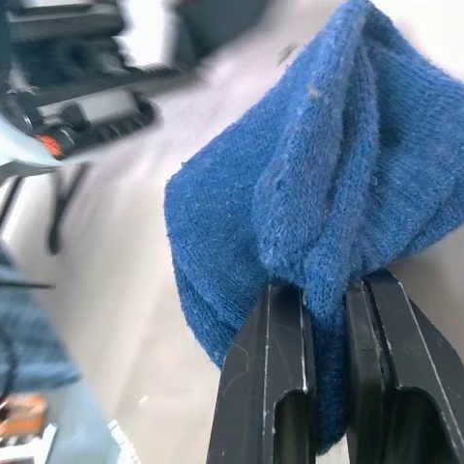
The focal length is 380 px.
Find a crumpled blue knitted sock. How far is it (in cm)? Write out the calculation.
Location: (365, 174)
Opposite edges: (213, 361), (444, 72)
Apparent span = sqrt((444 - 213)**2 + (361 - 72)**2) = 370 px
Real span ~ 8.6 cm
Depth = focal length * real span / apparent span = 380 * 8.6 / 370 = 8.8 cm
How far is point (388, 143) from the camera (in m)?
0.09
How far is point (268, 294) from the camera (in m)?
0.08
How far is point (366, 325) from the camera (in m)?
0.07
